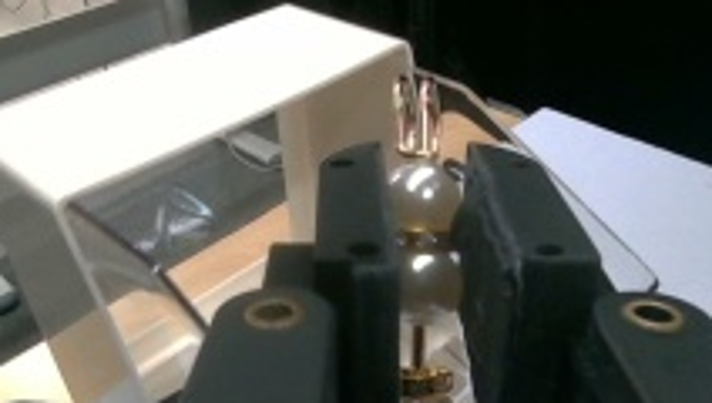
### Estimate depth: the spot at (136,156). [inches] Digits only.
8.0

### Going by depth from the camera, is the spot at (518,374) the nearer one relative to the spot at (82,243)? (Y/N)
Y

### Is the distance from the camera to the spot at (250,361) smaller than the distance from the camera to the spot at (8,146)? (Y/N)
Y

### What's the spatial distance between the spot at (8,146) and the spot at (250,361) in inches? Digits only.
6.7

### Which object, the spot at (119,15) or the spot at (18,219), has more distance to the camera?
spot at (119,15)

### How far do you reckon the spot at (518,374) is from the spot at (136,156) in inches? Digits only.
5.7

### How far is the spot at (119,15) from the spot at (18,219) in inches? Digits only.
68.1

